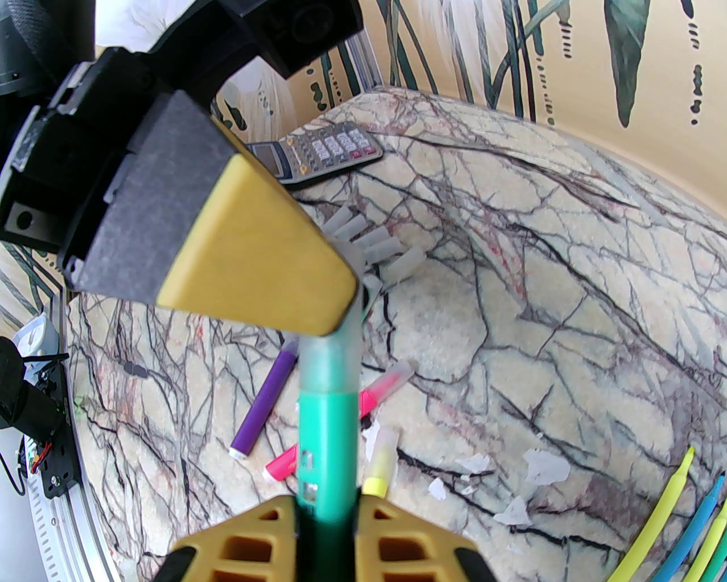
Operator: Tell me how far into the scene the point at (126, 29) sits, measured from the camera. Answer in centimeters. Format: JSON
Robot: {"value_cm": 42.3}
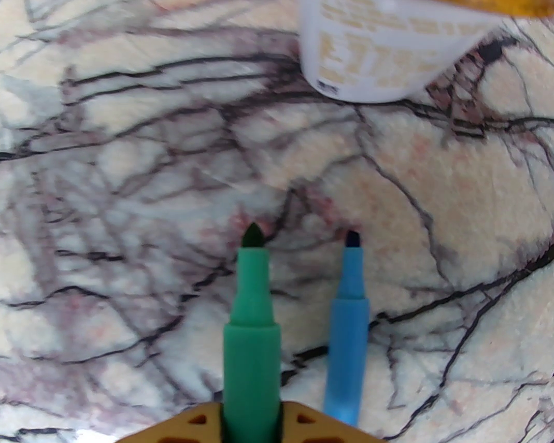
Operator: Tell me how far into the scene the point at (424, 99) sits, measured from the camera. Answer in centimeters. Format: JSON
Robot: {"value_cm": 14.9}
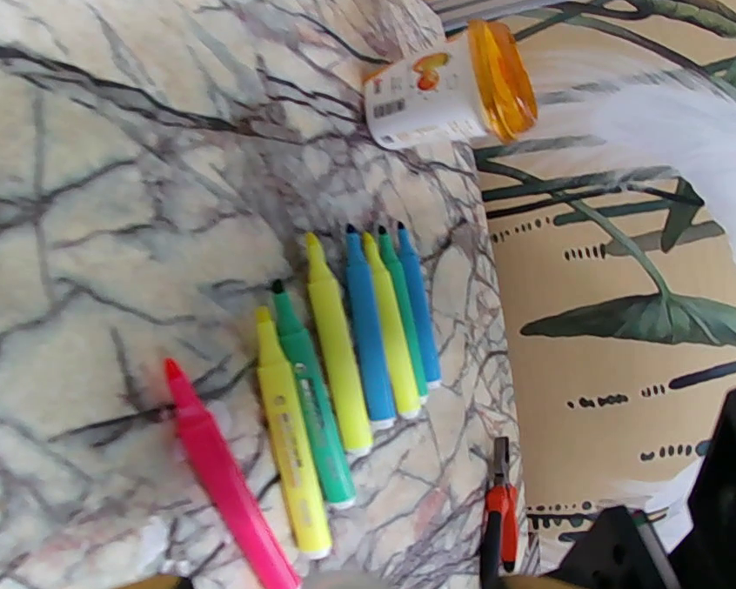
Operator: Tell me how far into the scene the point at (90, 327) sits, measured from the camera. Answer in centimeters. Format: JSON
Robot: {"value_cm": 18.1}
